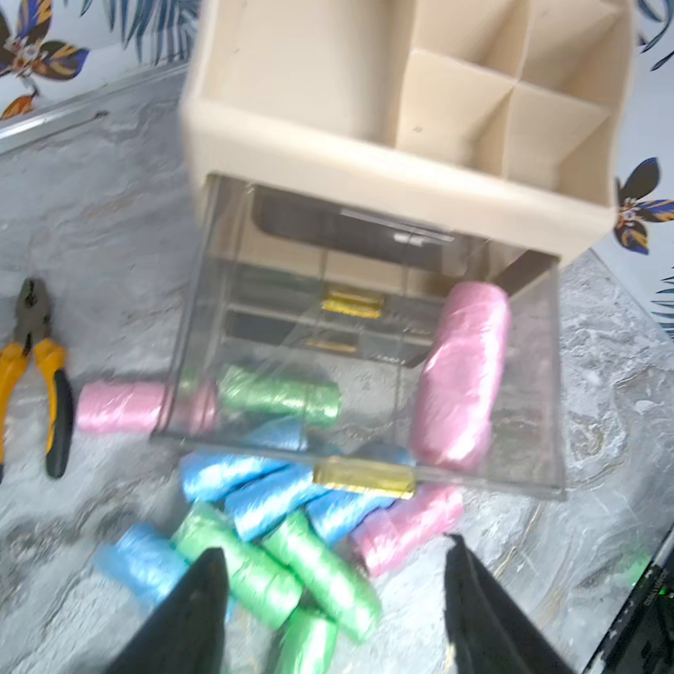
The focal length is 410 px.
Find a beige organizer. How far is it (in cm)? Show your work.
Location: (430, 111)
Opposite edges: (186, 146), (613, 146)
Span in pixels = 613 − 186 = 427 px
Real span ≈ 20.3 cm
Distance from the camera = focal length × real span ÷ span in pixels = 410 × 20.3 ÷ 427 = 19.5 cm
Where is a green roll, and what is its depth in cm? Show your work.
Location: (346, 597)
Opposite edges: (279, 525), (375, 626)
Span in pixels = √((375 − 279)² + (626 − 525)²) = 139 px
Real span ≈ 10.4 cm
Distance from the camera = focal length × real span ÷ span in pixels = 410 × 10.4 ÷ 139 = 30.7 cm
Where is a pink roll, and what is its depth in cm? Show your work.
Location: (463, 370)
Opposite edges: (423, 368), (500, 381)
Span in pixels = √((500 − 423)² + (381 − 368)²) = 78 px
Real span ≈ 4.3 cm
Distance from the camera = focal length × real span ÷ span in pixels = 410 × 4.3 ÷ 78 = 22.6 cm
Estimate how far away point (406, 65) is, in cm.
18.6
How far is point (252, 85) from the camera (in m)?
0.20
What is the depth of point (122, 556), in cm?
28.9
